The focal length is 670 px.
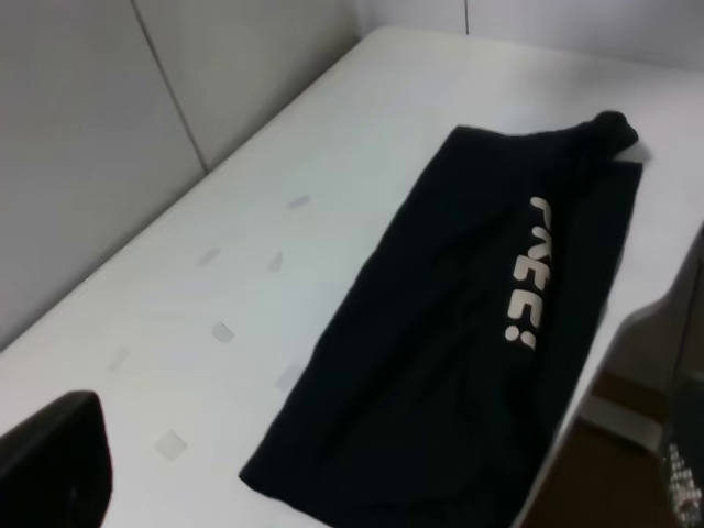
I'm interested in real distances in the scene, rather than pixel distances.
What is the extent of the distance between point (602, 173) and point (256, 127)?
49.6 centimetres

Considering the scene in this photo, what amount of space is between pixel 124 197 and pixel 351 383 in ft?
1.315

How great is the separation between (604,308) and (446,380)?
0.177 metres

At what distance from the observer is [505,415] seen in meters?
0.558

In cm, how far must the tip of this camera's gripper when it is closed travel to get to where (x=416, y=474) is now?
45.3

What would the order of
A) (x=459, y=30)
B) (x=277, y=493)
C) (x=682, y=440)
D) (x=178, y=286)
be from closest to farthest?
(x=682, y=440), (x=277, y=493), (x=178, y=286), (x=459, y=30)

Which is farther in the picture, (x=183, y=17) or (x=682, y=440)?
(x=183, y=17)

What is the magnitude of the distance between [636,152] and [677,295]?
0.670 feet

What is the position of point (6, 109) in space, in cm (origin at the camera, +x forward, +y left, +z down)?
(66.2, 34.6, -15.6)

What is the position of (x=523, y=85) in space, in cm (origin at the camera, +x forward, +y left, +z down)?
(95.4, -23.4, -26.0)

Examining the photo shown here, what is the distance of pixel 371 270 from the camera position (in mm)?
718

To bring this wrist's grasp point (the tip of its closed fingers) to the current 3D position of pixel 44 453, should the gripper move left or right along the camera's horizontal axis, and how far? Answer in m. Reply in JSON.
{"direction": "left", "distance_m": 0.049}

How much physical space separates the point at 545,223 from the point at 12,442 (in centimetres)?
66.0

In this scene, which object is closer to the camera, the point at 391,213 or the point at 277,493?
the point at 277,493

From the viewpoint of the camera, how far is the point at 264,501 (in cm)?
56.8

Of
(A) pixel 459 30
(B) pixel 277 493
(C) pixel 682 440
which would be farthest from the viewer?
(A) pixel 459 30

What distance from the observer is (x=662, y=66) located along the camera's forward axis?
0.926 meters

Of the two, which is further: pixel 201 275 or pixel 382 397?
pixel 201 275

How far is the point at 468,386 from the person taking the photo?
1.940ft

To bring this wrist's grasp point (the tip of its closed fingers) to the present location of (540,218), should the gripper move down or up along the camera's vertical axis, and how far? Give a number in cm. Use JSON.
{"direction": "up", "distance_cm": 8.3}

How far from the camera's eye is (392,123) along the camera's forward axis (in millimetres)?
945

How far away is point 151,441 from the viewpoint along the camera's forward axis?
63.0cm

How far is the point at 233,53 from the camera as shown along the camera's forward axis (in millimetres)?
906

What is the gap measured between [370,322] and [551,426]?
7.63 inches

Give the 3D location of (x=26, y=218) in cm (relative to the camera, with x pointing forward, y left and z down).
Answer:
(72.4, 35.6, -5.4)

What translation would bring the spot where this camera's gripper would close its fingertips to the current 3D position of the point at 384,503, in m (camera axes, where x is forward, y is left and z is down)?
(0.417, -0.018, 0.160)

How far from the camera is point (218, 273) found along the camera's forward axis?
780mm
